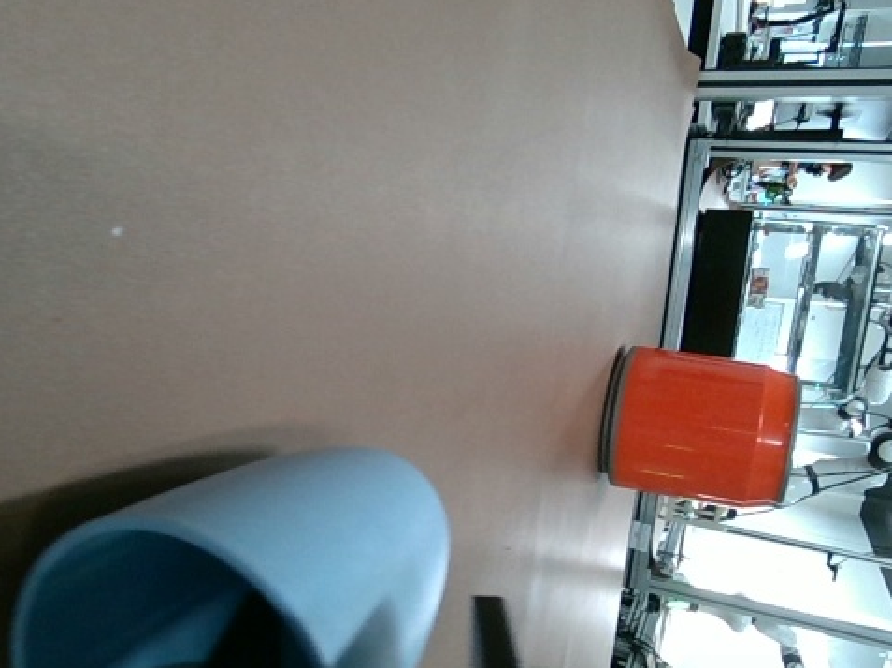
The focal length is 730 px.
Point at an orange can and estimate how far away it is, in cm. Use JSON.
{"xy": [696, 425], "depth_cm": 80.0}
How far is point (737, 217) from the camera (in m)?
1.77
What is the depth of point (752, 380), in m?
0.80
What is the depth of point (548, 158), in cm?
47.8
